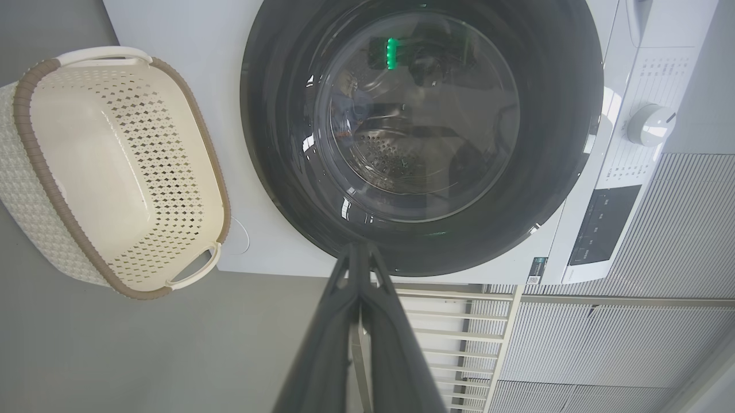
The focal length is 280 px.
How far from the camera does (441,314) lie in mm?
1553

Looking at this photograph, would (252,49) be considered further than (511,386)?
No

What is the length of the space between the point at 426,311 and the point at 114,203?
1515 mm

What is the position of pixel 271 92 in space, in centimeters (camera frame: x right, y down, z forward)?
(-12.7, -14.2, 36.8)

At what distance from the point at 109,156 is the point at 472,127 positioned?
1.748ft

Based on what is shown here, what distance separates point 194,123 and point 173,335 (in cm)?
38.8

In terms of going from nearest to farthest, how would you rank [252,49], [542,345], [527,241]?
[252,49]
[527,241]
[542,345]

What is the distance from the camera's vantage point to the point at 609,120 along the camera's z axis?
0.35m

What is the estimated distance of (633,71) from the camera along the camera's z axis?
32.3 cm

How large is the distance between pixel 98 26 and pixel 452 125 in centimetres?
53.4

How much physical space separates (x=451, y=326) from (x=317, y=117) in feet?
5.15

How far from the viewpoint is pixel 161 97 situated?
39.0 centimetres

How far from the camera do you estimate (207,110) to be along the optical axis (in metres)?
0.43

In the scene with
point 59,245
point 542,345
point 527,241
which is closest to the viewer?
point 59,245

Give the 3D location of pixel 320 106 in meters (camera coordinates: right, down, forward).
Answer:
(-0.066, -0.132, 0.399)

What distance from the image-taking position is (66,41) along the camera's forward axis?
1.119 ft

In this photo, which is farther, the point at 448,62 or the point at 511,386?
the point at 511,386

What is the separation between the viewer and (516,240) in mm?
404

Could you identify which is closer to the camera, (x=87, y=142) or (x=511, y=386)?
(x=87, y=142)

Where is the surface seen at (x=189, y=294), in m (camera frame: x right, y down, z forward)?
(-0.351, 0.188, 0.545)

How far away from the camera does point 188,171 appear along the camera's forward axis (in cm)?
44.5

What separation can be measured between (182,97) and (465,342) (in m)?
1.76

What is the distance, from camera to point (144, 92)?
0.38 meters
